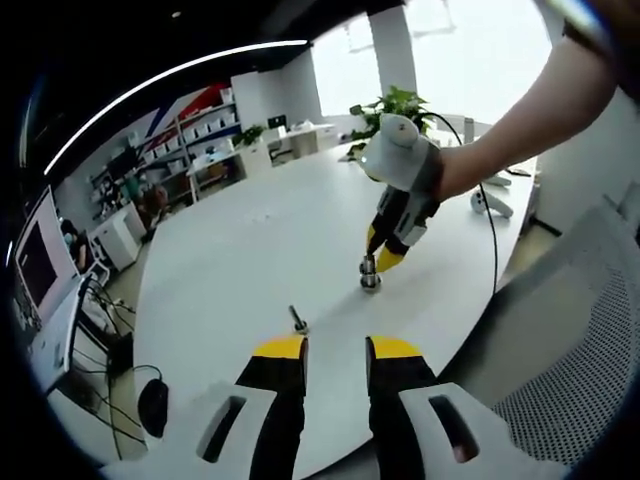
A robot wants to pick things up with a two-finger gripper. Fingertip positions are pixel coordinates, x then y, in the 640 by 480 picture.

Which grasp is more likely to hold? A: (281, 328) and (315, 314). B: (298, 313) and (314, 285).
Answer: A

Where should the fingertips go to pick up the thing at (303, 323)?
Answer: [[284, 324], [311, 315]]

